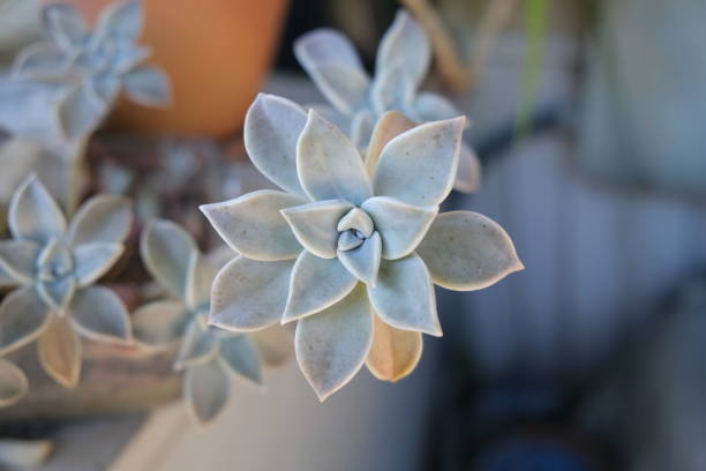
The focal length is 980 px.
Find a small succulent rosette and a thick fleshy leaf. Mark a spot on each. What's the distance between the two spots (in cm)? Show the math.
Small succulent rosette: at (350, 240), depth ≈ 25.8 cm
Thick fleshy leaf: at (335, 343), depth ≈ 25.5 cm
Offset across the image ≈ 2.7 cm
Depth offset = 25.8 - 25.5 = 0.3 cm
Distance = √(offset across the image² + depth offset²) = √(2.7² + 0.3²) = 2.7 cm
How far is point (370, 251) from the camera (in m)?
0.256
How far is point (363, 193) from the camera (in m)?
0.262
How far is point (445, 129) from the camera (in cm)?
25.0
